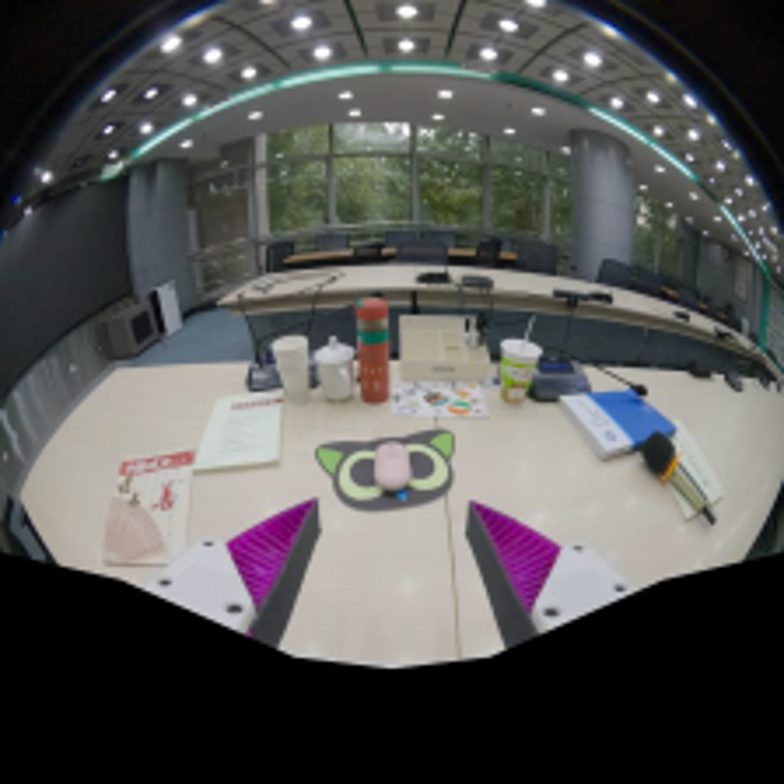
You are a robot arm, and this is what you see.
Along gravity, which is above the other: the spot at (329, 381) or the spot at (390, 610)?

The spot at (329, 381)

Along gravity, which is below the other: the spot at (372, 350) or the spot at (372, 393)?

The spot at (372, 393)

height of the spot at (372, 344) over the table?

About 0.14 metres

